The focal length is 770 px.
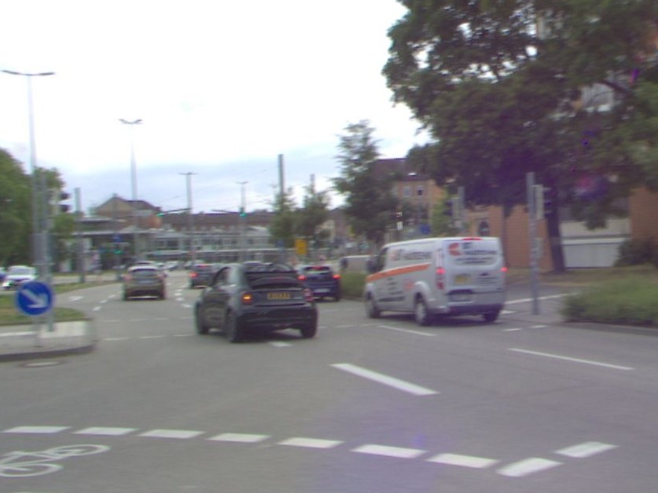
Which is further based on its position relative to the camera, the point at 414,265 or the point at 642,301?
the point at 414,265

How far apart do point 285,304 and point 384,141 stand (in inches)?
691

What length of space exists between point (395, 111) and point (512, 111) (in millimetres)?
9616

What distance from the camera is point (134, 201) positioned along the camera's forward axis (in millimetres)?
71359

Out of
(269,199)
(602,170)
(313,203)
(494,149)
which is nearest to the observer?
(602,170)

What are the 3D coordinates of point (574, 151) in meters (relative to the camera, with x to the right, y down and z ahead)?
(8.69, -3.32, 26.60)

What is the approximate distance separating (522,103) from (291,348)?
57.2 ft

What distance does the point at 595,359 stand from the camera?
10914mm

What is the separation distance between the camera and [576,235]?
46345 millimetres

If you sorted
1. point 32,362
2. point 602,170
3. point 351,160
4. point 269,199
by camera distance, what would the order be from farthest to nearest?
point 269,199
point 351,160
point 602,170
point 32,362

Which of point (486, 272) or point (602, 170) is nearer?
point (486, 272)

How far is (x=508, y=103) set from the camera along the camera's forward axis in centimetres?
2764

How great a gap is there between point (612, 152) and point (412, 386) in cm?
1875

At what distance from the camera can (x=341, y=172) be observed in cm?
3127

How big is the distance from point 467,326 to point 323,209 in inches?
1000

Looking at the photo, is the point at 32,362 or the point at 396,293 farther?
the point at 396,293

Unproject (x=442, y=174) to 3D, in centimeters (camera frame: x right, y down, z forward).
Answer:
(511, -311, 3454)

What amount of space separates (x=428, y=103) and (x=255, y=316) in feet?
63.5

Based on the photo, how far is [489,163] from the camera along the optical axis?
28730mm

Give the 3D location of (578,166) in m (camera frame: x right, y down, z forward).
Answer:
(8.91, -2.81, 26.65)

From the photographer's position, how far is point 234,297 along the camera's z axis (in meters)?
15.1

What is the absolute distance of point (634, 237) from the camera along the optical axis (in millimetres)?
42296

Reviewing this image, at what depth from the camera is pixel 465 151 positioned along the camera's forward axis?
93.0ft
